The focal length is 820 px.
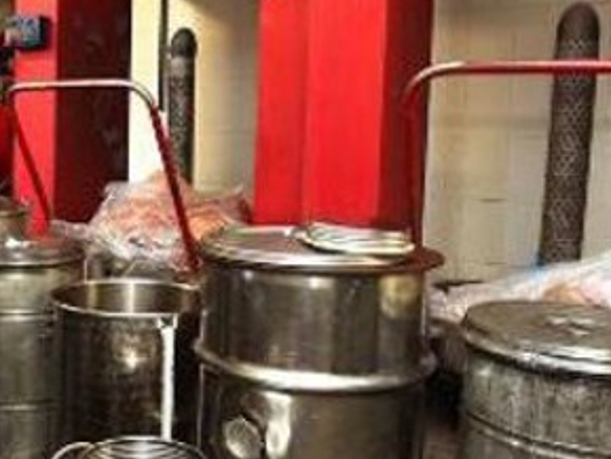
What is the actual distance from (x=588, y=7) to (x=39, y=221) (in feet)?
7.55

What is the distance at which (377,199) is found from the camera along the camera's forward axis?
2.51m

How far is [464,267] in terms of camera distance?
11.7ft

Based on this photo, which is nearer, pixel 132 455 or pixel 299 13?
pixel 132 455

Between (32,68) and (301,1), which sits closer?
(301,1)

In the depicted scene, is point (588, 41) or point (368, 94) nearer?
point (368, 94)

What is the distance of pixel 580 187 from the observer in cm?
307

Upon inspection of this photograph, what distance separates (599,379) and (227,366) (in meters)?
0.68

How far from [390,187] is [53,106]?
1608 mm

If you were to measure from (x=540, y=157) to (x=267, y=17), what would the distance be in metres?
1.30

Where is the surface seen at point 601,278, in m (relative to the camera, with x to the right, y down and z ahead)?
(0.78, 0.13, 2.35)

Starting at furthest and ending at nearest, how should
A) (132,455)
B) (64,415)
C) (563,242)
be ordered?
(563,242) → (64,415) → (132,455)

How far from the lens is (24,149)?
3.03m

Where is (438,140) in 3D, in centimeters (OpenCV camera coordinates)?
(55, -38, 358)

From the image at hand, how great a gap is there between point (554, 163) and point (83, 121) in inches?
76.9

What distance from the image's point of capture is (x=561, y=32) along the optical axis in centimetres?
318

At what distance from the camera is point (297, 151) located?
270 cm

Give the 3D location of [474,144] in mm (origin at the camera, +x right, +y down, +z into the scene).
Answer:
(684, -353, 3513)

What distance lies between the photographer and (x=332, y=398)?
1608mm

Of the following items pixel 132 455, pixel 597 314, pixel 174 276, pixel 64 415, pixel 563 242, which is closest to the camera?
pixel 132 455

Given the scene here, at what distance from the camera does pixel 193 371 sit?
6.71 ft

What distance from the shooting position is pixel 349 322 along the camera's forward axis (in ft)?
5.25

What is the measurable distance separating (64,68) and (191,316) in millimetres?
1842
